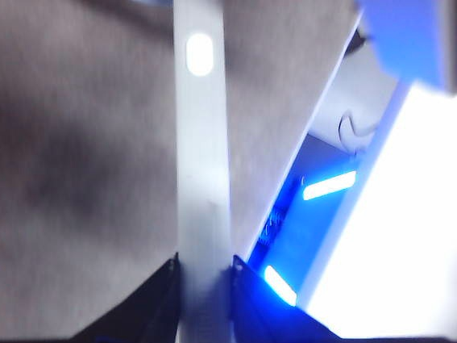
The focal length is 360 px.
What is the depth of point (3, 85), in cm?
22.8
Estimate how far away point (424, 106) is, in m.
0.254
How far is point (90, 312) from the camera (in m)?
0.226
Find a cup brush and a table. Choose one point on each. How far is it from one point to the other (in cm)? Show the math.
Cup brush: pixel (201, 161), depth ~ 11.5 cm
Table: pixel (46, 161), depth ~ 22.8 cm
Difference across the image ~ 9.8 cm
Depth difference = 22.8 - 11.5 = 11.3 cm
Straight-line distance = sqrt(difference across the image**2 + depth difference**2) = sqrt(9.8**2 + 11.3**2) = 15.0 cm
